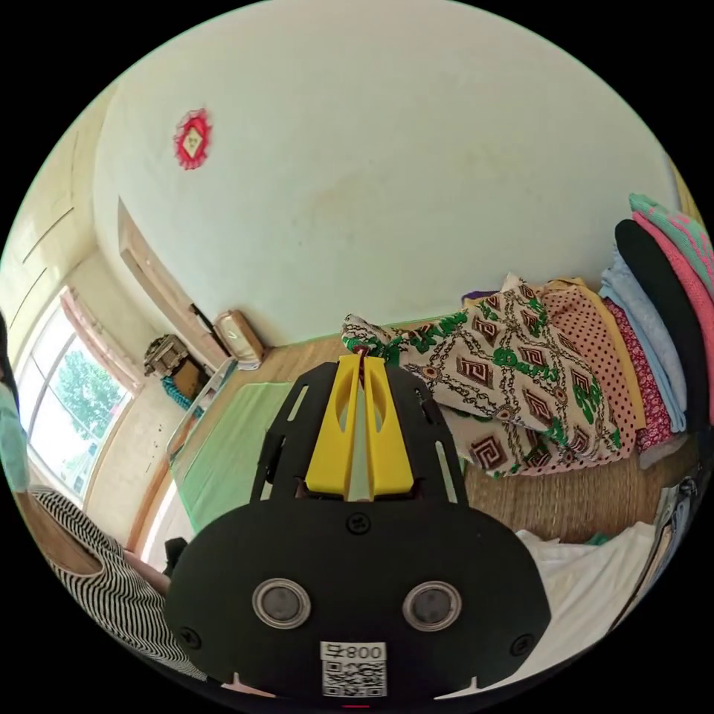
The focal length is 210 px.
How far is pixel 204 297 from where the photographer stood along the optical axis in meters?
1.05

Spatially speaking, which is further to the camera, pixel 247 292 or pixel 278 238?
pixel 247 292

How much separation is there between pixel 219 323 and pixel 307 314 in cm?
69.1

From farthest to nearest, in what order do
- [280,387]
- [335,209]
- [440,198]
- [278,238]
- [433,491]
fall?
[280,387]
[278,238]
[335,209]
[440,198]
[433,491]

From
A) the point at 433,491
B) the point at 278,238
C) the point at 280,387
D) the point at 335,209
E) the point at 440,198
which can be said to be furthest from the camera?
the point at 280,387

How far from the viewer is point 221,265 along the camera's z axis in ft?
2.61

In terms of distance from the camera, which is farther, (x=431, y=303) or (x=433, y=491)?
(x=431, y=303)

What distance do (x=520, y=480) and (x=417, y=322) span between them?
0.55m

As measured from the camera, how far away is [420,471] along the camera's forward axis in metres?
0.06

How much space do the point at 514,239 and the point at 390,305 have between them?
0.43 meters

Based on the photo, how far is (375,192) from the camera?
417 mm

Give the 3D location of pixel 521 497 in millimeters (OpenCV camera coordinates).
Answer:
(281, 228, 252)

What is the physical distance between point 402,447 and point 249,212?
0.83m

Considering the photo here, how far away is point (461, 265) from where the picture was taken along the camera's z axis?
0.49m

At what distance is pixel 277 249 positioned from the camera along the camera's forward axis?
2.127ft

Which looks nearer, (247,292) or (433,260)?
(433,260)

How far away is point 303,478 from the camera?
0.201ft

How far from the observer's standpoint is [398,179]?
373 millimetres

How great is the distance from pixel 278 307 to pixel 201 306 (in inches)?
29.28

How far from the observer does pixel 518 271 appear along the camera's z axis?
427 millimetres

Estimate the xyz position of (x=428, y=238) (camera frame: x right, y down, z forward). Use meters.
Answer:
(0.180, -0.331, 0.468)

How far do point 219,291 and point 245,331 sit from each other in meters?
0.28

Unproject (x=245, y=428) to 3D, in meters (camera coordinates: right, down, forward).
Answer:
(-0.503, 0.273, 0.813)
